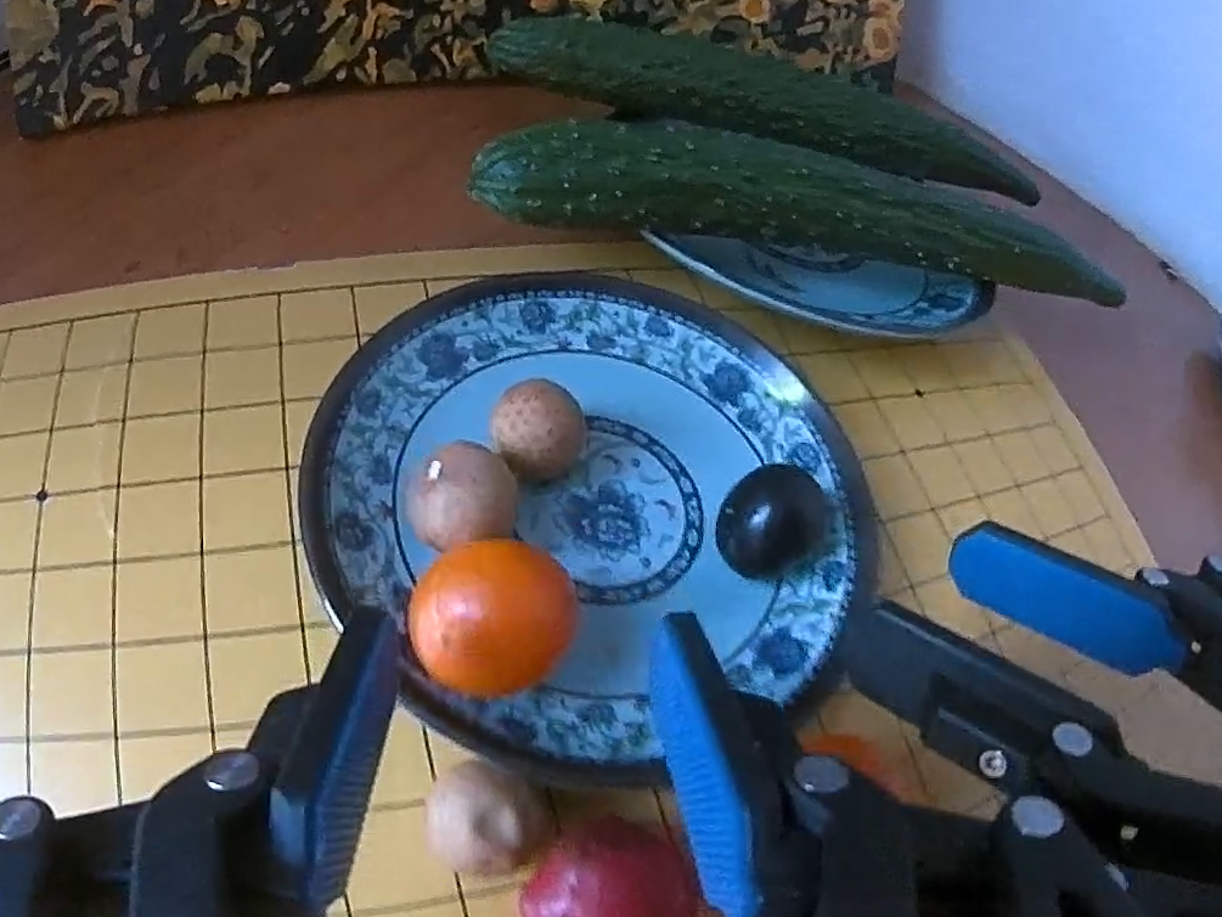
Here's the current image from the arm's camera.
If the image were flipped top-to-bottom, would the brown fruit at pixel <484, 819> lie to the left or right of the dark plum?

left

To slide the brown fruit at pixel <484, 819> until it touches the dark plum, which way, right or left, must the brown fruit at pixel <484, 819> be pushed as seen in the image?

right

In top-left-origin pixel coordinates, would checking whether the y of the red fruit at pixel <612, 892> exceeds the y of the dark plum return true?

yes

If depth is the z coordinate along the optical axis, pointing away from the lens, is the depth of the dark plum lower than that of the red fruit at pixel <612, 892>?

no

